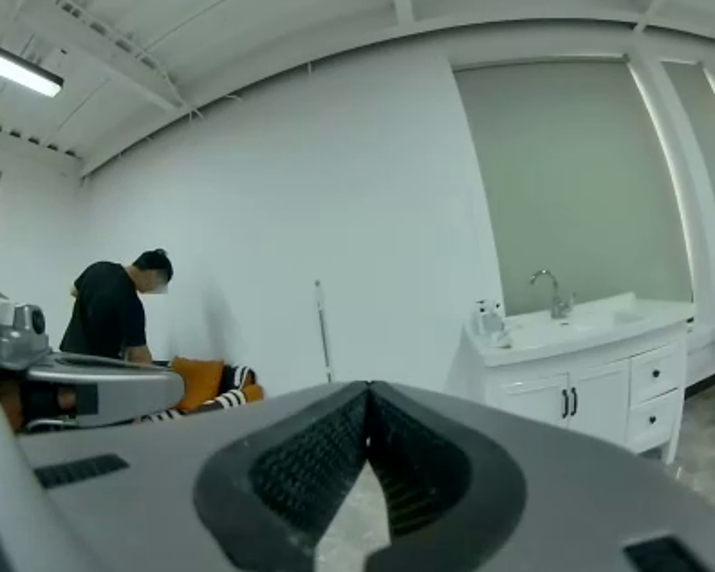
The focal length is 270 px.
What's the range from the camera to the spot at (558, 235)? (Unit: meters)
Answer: Roughly 1.38 m.
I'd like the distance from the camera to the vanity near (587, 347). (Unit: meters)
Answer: Roughly 0.81 m.
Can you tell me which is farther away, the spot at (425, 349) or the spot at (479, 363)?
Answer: The spot at (425, 349).
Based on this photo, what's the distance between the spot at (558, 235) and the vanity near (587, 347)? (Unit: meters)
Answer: Roughly 0.86 m.
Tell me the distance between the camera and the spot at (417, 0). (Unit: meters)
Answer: Roughly 1.15 m.
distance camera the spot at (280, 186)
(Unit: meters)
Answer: Roughly 1.66 m.
